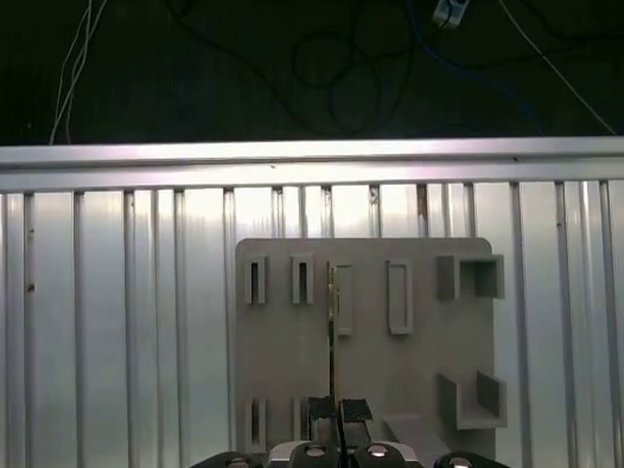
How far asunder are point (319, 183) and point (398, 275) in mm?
98

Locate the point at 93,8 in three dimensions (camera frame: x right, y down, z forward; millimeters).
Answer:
(-566, -583, 1203)

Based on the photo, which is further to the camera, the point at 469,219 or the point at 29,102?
the point at 29,102

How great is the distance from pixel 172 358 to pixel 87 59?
108.9 cm

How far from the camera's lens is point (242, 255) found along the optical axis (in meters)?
0.371

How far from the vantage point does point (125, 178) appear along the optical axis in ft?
1.236

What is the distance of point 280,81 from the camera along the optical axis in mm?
1214

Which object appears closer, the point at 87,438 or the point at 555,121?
the point at 87,438

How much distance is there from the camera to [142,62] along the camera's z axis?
1.197 metres

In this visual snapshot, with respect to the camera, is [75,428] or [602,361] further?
[602,361]

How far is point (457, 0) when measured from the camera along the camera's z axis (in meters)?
1.250

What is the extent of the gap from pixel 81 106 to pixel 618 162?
3.871 ft

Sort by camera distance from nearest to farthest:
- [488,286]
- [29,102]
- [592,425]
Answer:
[488,286] → [592,425] → [29,102]

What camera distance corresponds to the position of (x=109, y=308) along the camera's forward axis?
37.0cm

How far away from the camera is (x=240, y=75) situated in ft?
3.964

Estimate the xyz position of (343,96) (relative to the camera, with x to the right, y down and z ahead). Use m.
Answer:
(0.081, -0.356, 1.222)

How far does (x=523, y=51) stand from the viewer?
4.151 ft

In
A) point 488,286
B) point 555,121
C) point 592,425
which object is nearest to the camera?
point 488,286

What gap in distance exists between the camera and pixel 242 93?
120.5 cm

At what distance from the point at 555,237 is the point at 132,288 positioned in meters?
0.353

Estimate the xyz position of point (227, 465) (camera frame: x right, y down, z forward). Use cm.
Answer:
(-1.9, 5.2, 10.3)

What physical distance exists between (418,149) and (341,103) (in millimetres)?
870

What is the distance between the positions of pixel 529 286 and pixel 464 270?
0.198ft
